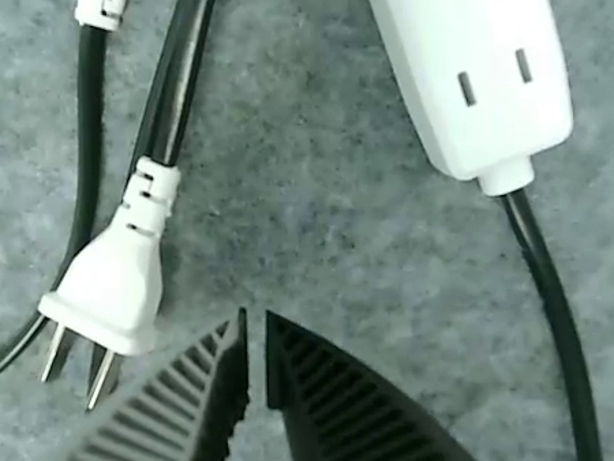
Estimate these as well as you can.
Looking through the camera, the white socket seen at (471, 37) is about 10.6 centimeters away.
From the white socket seen at (471, 37) to the spot at (464, 332) it is 5.7 centimeters.
As far as I can tell, the spot at (501, 329) is 12.6 centimeters from the camera.
From where the picture was taken, the spot at (485, 257) is about 12.3 centimeters away.
Checking the spot at (229, 419) against the spot at (37, 460), the farther from the camera turns out to be the spot at (37, 460).
